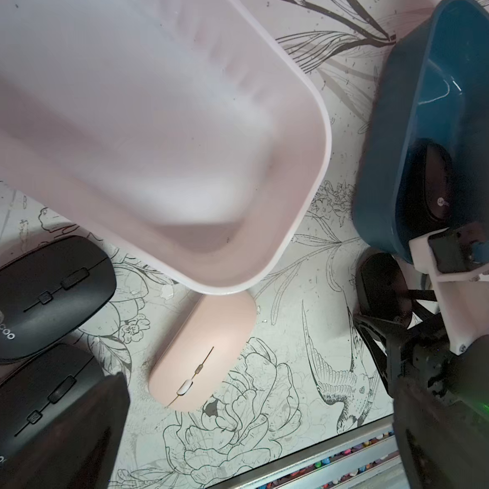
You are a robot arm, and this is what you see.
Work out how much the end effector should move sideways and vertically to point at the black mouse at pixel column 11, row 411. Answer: left 164 millimetres / down 93 millimetres
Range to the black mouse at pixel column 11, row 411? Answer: 184 millimetres
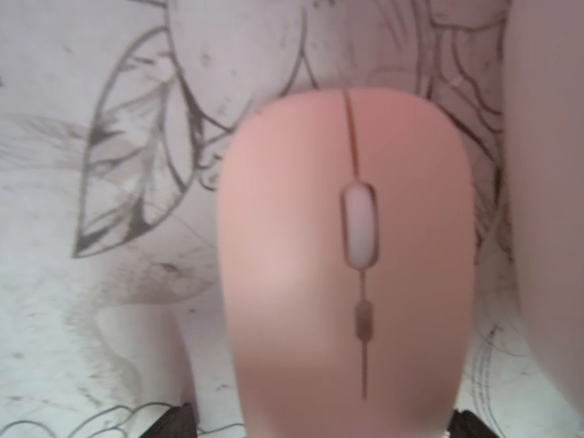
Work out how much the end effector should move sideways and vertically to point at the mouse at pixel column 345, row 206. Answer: right 4 millimetres / up 65 millimetres
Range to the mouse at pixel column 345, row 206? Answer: 67 millimetres
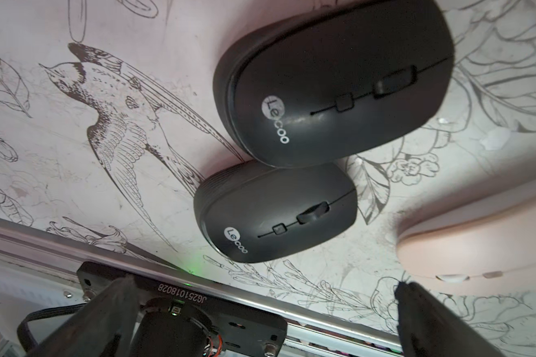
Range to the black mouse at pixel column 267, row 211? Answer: 145 millimetres
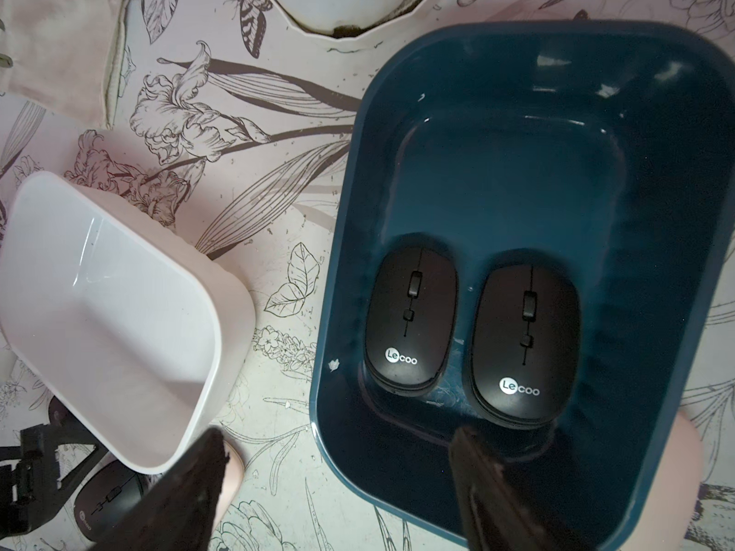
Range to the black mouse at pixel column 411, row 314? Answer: 204 millimetres
